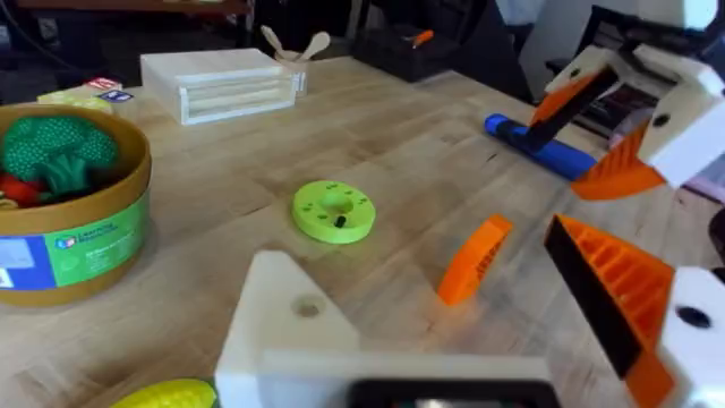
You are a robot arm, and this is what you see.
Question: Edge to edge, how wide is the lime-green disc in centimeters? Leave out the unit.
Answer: 9.1

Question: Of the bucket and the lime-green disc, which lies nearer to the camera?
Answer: bucket

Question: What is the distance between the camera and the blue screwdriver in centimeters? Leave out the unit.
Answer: 40.5

